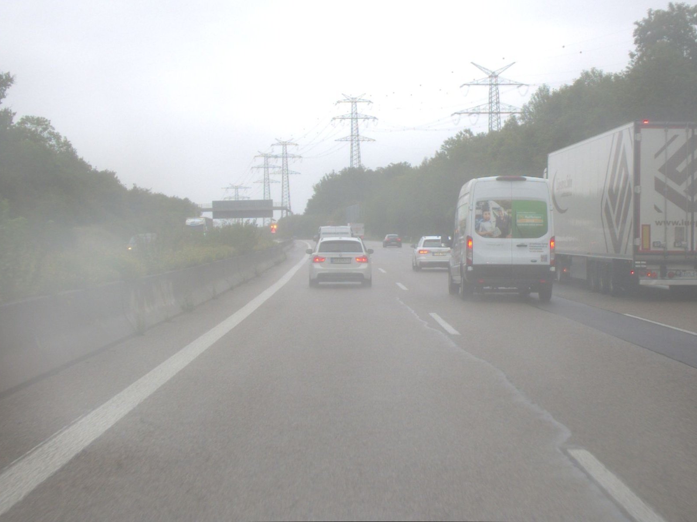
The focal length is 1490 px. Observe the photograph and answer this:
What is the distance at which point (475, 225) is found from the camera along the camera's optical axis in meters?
31.8

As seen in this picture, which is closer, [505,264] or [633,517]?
[633,517]

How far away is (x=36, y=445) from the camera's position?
35.6 feet

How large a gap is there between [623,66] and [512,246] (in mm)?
4572

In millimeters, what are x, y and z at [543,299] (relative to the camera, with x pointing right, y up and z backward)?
(4140, -822, -31600)

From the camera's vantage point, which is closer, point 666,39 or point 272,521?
point 272,521

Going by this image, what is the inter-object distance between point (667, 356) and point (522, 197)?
15.4ft

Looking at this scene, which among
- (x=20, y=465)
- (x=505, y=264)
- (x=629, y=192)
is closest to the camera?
(x=20, y=465)

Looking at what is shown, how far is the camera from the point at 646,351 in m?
31.9

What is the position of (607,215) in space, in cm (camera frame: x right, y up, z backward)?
(558, 96, -3209)

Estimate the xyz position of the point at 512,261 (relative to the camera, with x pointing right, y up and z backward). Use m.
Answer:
(3.44, -0.01, -31.15)

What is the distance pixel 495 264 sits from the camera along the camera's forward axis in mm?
31333

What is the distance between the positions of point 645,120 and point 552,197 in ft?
8.86

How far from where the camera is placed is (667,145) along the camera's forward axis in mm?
31720

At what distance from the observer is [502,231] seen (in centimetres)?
3129

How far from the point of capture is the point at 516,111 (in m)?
31.9

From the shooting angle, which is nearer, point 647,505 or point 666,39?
point 647,505

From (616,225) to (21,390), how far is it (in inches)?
801

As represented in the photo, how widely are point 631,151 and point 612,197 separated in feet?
3.49

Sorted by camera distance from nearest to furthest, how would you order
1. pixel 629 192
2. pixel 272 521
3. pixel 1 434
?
pixel 272 521, pixel 1 434, pixel 629 192

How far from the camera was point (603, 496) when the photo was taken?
8.78 m

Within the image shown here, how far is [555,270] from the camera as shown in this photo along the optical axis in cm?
3141

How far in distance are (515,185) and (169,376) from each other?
1651cm
